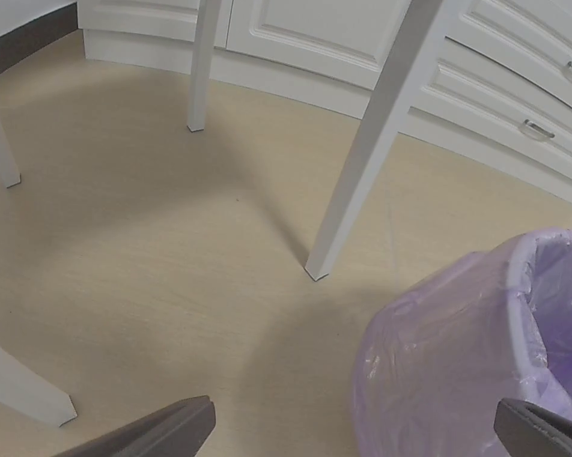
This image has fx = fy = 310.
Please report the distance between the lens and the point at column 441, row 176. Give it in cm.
66.0
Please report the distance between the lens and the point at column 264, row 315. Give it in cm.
36.1
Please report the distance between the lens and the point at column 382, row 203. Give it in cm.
54.3
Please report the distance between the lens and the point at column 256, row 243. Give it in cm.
43.1
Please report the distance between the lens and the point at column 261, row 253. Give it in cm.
42.1
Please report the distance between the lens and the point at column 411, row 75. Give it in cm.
20.5
